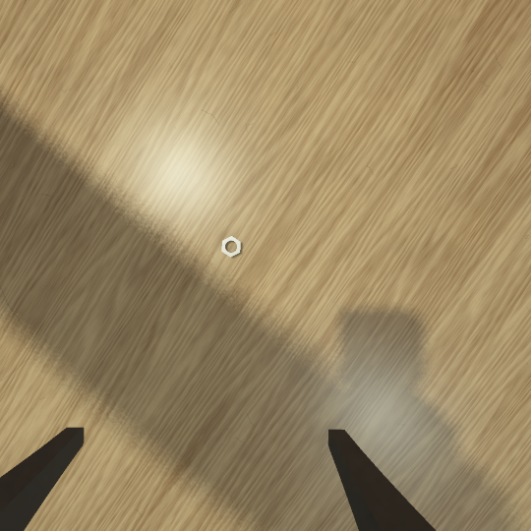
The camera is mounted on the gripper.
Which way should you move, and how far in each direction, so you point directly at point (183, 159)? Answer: left: 4.2 cm / up: 12.3 cm
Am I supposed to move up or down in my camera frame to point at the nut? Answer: up
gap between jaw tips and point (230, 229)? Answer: 24.1 cm
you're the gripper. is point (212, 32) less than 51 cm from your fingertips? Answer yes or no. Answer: yes
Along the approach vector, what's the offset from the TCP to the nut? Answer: 22.5 cm
